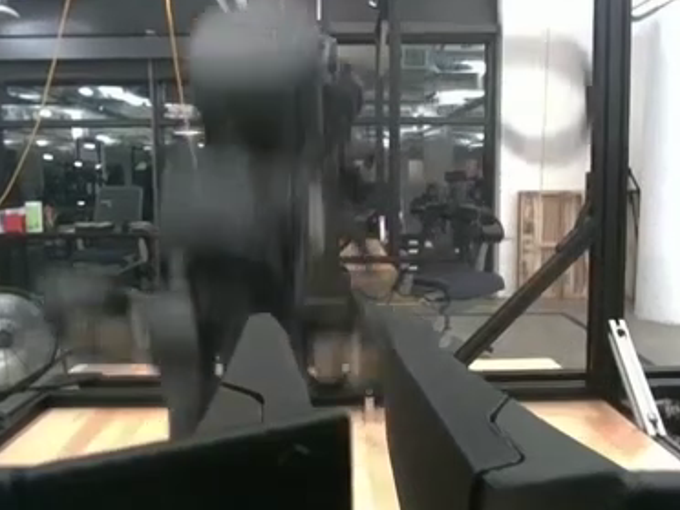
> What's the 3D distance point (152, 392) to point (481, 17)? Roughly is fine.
453 cm
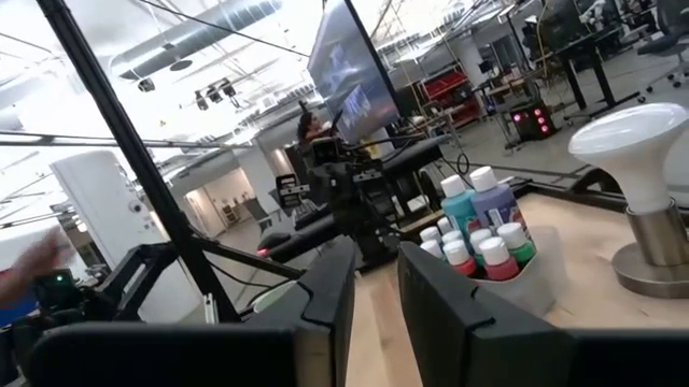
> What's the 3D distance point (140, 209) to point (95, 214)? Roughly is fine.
41 cm
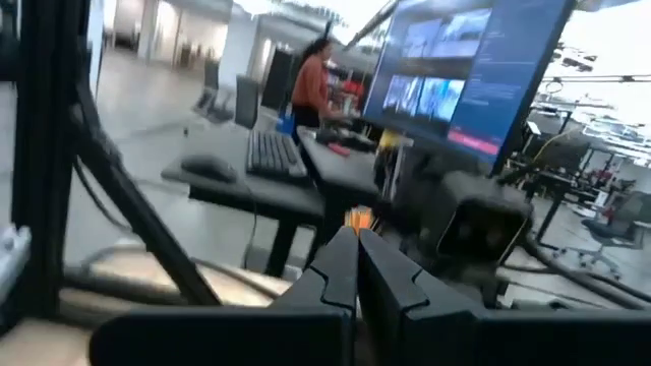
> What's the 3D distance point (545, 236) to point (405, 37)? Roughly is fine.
428 cm
